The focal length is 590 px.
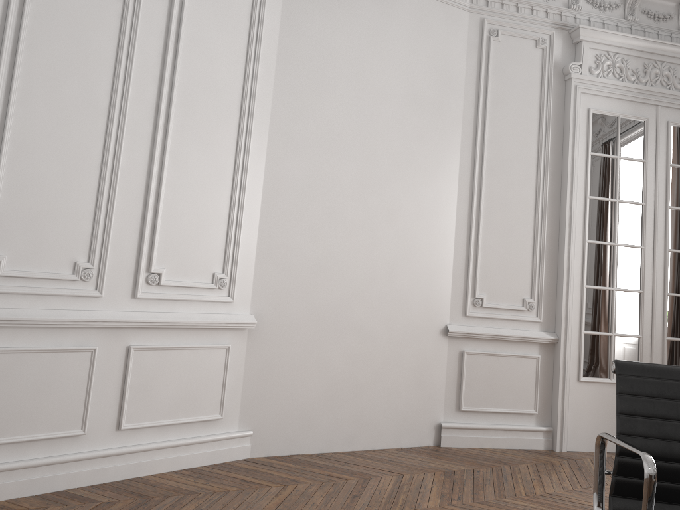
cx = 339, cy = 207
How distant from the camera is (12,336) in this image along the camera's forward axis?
2.60 metres

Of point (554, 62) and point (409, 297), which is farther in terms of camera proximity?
point (554, 62)

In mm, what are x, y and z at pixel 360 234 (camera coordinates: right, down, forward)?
(137, 179, 3843)

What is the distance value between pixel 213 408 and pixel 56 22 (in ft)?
7.02

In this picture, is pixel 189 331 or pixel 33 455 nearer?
pixel 33 455

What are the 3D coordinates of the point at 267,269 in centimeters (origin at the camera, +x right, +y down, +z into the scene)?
(-44, 38, 353)

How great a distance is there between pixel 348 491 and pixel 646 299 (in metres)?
2.77

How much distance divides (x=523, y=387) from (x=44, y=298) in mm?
3174

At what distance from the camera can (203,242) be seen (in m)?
3.26

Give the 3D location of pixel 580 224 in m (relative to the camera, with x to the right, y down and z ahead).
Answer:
(1.79, 0.12, 4.36)

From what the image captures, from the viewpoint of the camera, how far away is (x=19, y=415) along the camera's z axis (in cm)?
260

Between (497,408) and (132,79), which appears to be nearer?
(132,79)

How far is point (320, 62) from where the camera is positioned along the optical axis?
3.79m

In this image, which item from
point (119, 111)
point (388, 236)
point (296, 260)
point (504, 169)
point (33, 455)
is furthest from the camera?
point (504, 169)

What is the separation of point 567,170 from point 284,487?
9.65ft

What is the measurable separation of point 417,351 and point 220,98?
6.90 ft

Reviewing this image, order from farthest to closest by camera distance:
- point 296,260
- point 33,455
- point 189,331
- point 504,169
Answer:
1. point 504,169
2. point 296,260
3. point 189,331
4. point 33,455

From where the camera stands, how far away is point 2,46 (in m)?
2.59

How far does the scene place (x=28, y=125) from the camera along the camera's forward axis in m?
2.67

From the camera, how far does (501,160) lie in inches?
171

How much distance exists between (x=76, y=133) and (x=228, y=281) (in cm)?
114

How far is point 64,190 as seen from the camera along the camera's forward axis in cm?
277

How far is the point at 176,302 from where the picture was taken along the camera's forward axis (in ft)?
10.3
